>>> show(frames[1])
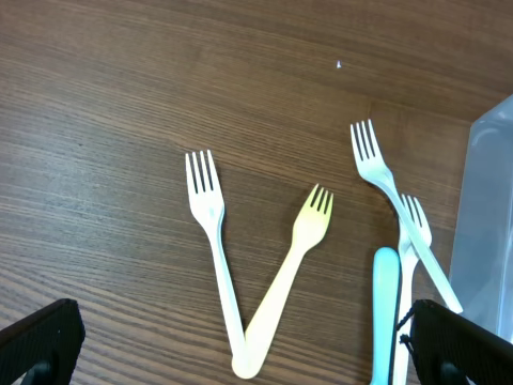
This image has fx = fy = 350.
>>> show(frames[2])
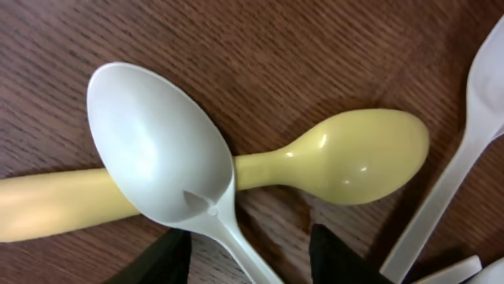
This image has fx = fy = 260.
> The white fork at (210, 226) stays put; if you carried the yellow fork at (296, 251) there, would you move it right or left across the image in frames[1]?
left
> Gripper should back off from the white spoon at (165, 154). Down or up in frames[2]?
down
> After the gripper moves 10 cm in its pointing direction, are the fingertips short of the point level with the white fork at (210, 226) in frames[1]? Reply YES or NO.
YES
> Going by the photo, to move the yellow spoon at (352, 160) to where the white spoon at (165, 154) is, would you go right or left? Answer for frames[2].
left
